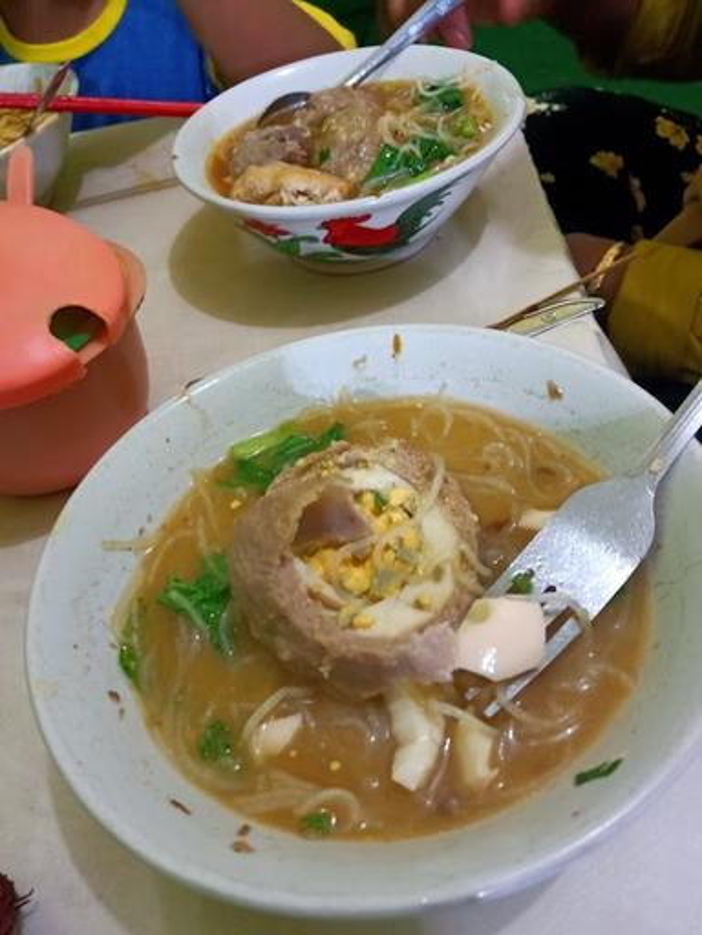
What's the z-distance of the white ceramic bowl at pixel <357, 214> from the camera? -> Around 25.3 in.
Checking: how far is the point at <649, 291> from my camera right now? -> Around 29.4 in.
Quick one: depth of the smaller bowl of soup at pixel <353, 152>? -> Around 28.2 in.
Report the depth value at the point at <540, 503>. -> Around 21.6 in.
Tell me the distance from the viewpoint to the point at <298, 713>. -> Around 19.7 in.
